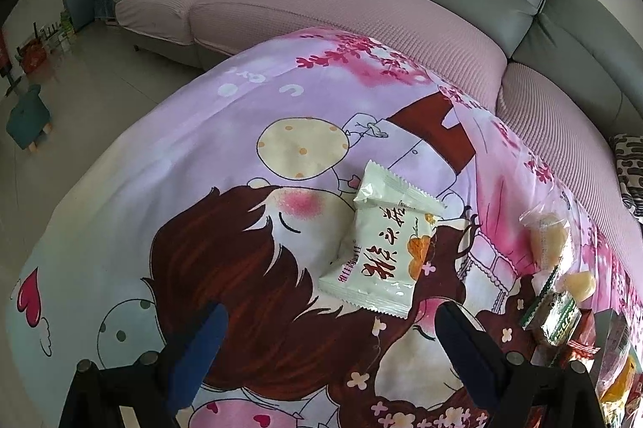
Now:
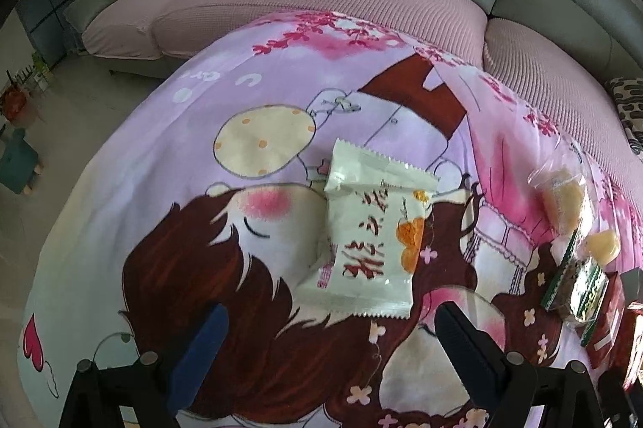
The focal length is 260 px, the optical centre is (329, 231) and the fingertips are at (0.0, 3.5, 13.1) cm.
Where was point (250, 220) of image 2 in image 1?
[284, 215]
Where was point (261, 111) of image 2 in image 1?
[302, 122]
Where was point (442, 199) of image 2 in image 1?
[445, 224]
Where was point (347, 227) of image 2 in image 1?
[370, 234]
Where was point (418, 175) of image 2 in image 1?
[430, 201]
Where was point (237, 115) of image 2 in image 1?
[281, 120]
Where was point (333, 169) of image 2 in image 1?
[362, 184]
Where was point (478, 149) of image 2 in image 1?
[481, 186]
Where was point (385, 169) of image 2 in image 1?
[404, 192]
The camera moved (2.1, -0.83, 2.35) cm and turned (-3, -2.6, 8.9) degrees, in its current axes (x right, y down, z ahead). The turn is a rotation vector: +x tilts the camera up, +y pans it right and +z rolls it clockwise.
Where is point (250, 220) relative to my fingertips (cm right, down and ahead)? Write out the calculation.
In image 1: (284, 215)
Lens distortion: small
Corrected for the turn = (284, 215) rotated by (3, 2.6, -8.9) degrees = (293, 208)
Shift in x = 293 - 250 = 43 px
Pixels from centre = 293 - 329 = -36 px
Depth = (focal length * move right - pixels from centre * move ahead) / shift = (260 * 2.1 - (-36) * 2.35) / 43 = (546 - (-84.6)) / 43 = 630.6 / 43 = 14.7 cm
Right of the camera ≈ -4.6 cm
Down from the camera ≈ -0.7 cm
From the fingertips = (right, down, depth) - fingertips = (-4.6, -0.7, 14.7) - (0.0, 3.5, 13.1) = (-4.6, -4.2, 1.6) cm
Would the fingertips close on that exact spot? no
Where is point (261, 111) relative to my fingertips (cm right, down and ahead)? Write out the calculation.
In image 1: (302, 122)
Lens distortion: too large to triangulate
Depth ≈ 16.4 cm
Right of the camera ≈ -4.8 cm
Down from the camera ≈ -8.4 cm
From the fingertips = (right, down, depth) - fingertips = (-4.8, -8.4, 16.4) - (0.0, 3.5, 13.1) = (-4.8, -11.9, 3.3) cm
Would the fingertips close on that exact spot? no
